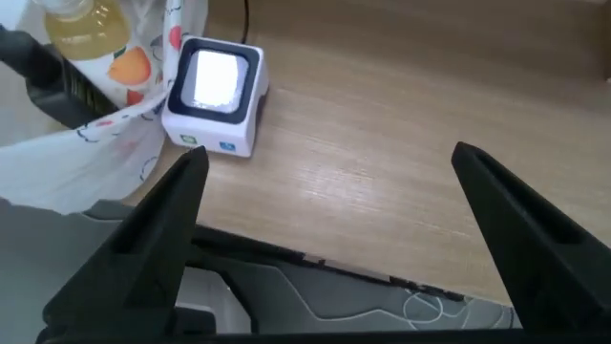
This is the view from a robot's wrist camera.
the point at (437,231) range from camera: 37.2 cm
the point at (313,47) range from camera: 44.4 cm
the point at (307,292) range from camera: 106.8 cm
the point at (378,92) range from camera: 42.6 cm
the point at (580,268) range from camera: 6.8 cm
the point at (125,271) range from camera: 6.8 cm
